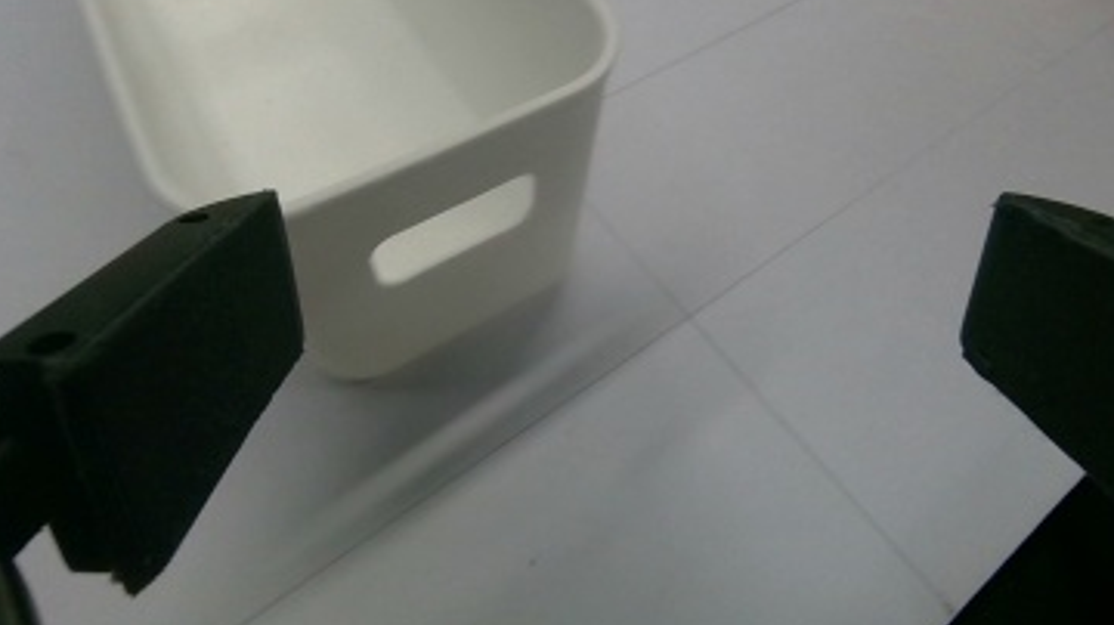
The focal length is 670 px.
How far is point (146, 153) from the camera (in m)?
0.121
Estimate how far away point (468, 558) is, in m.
0.177
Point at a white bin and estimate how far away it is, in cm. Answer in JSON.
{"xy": [357, 47], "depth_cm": 26.8}
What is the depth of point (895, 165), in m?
0.256
